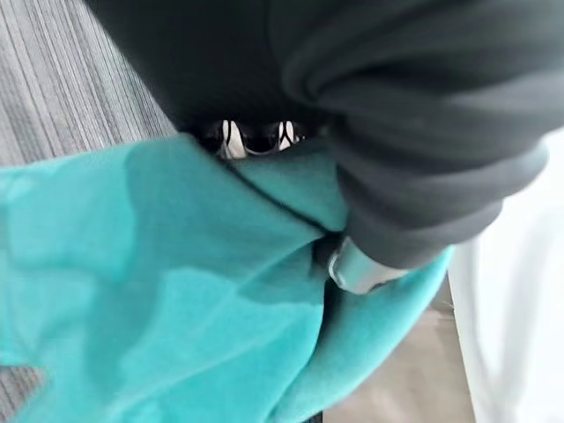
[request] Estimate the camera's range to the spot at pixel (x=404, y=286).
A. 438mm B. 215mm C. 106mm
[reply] C. 106mm
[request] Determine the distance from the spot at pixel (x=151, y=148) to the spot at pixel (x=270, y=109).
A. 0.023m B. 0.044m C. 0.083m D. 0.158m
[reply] B. 0.044m
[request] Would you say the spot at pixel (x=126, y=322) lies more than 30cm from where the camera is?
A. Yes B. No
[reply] B. No
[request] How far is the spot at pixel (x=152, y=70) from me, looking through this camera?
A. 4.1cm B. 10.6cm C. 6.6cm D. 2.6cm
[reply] C. 6.6cm
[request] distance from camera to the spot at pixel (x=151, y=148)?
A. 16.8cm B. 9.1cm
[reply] B. 9.1cm
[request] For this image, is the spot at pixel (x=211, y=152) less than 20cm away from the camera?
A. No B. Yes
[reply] B. Yes
